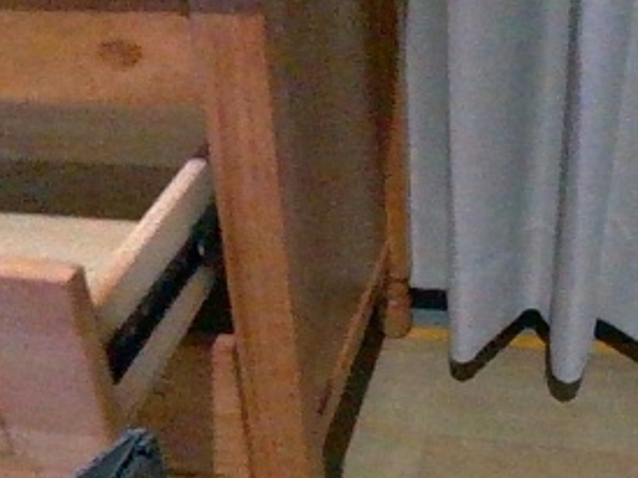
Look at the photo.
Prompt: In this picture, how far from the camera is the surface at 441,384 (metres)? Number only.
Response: 0.940

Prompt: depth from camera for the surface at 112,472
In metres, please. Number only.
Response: 0.093

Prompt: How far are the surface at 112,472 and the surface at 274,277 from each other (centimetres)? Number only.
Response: 46.6

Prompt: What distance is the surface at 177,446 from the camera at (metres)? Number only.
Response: 0.665

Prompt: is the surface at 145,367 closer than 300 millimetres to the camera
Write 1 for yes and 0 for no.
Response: 0

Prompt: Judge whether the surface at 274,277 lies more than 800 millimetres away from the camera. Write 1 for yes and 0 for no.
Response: 0

